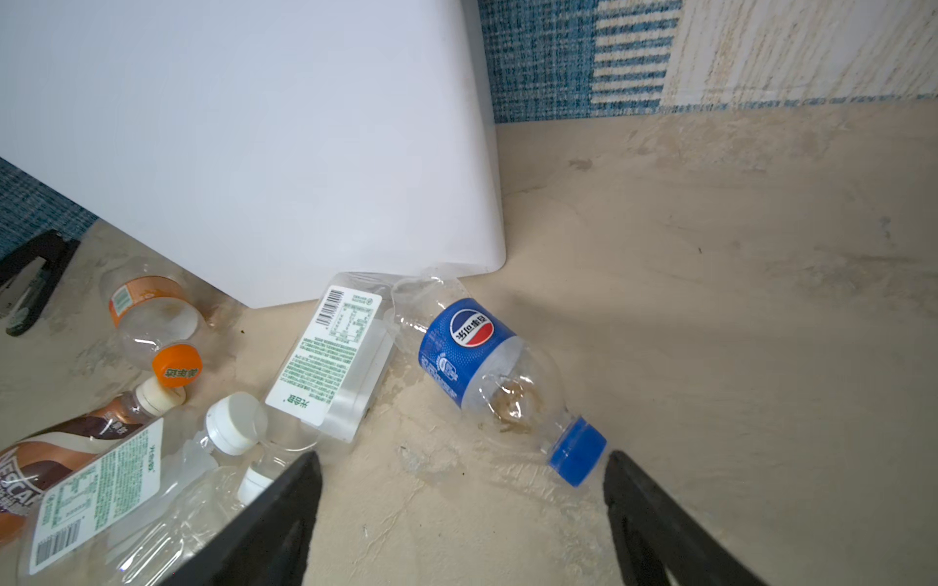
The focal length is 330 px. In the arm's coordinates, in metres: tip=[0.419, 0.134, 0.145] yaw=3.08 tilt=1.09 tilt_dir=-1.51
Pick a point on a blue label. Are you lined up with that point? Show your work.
Blue label: at (464, 334)
Going straight down, the gripper lands at: (512, 507)
Gap right in the picture ≈ -0.014 m
Gap up in the picture ≈ 0.079 m
Picture right, in the arm's axes = (cos(yaw), sin(yaw)) = (cos(3.08), sin(3.08)) = (-0.998, 0.062)
Picture up, in the arm's axes = (-sin(yaw), cos(yaw)) = (-0.062, -0.998)
Move = gap right × picture right + gap up × picture up = -0.014 × (-0.998, 0.062) + 0.079 × (-0.062, -0.998) = (0.009, -0.080) m
Target = tip + move = (0.419, 0.134) + (0.009, -0.080) = (0.428, 0.054) m
Distance to move = √(0.009² + (-0.080)²) = 0.081 m
Lined up (within 0.02 m)? 0.081 ≥ 0.02, so no
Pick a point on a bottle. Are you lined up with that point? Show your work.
Bottle: at (500, 377)
Going straight down, the gripper lands at: (512, 507)
Gap right in the picture ≈ 0.005 m (measured parallel to the ground, though from here the point appears left of the landing spot)
Gap up in the picture ≈ 0.055 m
Picture right, in the arm's axes = (cos(yaw), sin(yaw)) = (cos(3.08), sin(3.08)) = (-0.998, 0.062)
Picture up, in the arm's axes = (-sin(yaw), cos(yaw)) = (-0.062, -0.998)
Move = gap right × picture right + gap up × picture up = 0.005 × (-0.998, 0.062) + 0.055 × (-0.062, -0.998) = (-0.008, -0.055) m
Target = tip + move = (0.419, 0.134) + (-0.008, -0.055) = (0.411, 0.079) m
Distance to move = √((-0.008)² + (-0.055)²) = 0.056 m
Lined up (within 0.02 m)? 0.056 ≥ 0.02, so no
